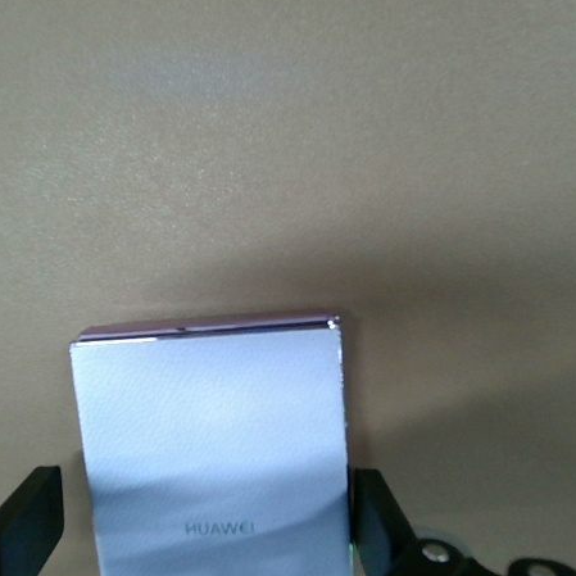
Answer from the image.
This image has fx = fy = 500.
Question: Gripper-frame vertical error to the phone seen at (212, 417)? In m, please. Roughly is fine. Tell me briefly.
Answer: A correction of 0.03 meters up.

